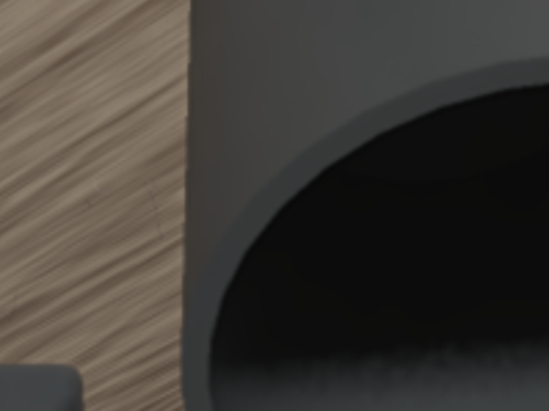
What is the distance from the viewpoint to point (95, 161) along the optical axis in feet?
0.784

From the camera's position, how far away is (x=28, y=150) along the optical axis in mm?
237

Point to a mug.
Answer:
(525, 238)

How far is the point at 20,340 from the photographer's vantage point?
264 millimetres

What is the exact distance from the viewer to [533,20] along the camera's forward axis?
13.1cm

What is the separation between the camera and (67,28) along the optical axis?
223mm

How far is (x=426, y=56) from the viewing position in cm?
13.0

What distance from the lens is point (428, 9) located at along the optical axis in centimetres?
13.7
